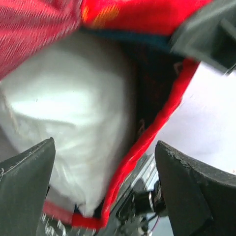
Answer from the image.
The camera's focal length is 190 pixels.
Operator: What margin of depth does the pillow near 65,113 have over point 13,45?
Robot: Around 7 centimeters.
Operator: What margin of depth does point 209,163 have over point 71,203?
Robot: Around 38 centimeters.
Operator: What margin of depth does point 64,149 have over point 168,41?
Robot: Around 10 centimeters.
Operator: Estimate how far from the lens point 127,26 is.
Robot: Around 12 centimeters.
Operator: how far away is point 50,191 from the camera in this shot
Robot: Around 34 centimeters.
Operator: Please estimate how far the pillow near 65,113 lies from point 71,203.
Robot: Around 25 centimeters.
